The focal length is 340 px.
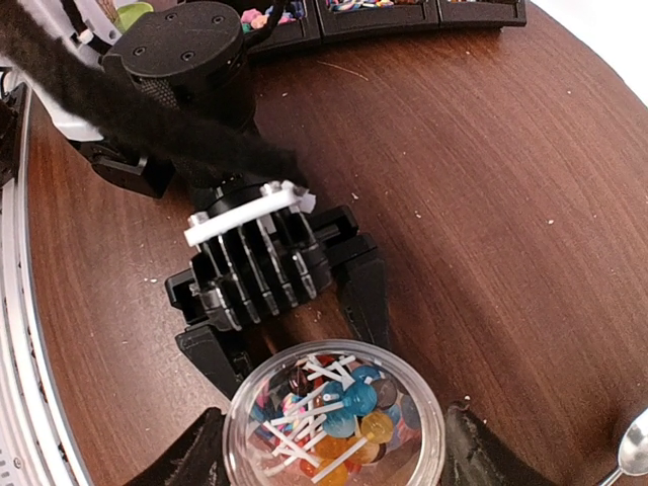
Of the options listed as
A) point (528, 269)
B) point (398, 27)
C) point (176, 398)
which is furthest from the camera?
point (398, 27)

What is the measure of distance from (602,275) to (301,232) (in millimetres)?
264

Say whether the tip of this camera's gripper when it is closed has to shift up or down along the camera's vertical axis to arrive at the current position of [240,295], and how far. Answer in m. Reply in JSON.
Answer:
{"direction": "up", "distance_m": 0.041}

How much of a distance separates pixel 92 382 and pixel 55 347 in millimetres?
52

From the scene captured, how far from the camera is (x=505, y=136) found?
26.6cm

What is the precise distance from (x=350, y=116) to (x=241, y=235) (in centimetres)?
22.2

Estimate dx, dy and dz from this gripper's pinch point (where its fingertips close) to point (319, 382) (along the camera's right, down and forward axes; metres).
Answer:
(-0.006, 0.004, 0.043)

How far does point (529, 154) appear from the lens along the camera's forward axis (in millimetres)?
259

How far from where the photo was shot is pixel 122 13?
0.357 meters

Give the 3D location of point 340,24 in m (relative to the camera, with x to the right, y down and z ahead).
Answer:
(0.011, -0.198, 0.273)

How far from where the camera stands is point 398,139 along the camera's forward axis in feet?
0.872

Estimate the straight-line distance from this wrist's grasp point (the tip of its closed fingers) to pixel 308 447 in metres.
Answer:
0.047

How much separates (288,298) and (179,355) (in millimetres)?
169

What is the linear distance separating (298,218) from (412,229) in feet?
0.521

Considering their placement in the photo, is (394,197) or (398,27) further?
(398,27)

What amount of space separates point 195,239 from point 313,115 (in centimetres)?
21.4

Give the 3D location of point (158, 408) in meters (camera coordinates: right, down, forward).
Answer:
(-0.117, 0.115, 0.196)

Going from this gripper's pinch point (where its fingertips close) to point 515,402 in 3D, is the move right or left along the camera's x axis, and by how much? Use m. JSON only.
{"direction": "right", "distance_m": 0.123}

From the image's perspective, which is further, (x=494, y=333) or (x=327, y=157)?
(x=327, y=157)

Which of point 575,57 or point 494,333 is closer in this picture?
point 494,333

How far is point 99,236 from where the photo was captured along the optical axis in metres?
0.246

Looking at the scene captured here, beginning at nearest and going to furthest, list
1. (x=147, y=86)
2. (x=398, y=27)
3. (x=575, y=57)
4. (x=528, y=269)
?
(x=147, y=86), (x=528, y=269), (x=398, y=27), (x=575, y=57)

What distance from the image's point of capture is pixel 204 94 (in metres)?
0.132

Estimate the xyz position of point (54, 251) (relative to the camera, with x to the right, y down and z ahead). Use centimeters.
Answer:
(-25.0, 1.0, 24.3)

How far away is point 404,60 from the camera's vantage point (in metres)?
0.302

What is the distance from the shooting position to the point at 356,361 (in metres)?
0.136

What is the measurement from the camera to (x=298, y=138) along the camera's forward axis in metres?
0.269
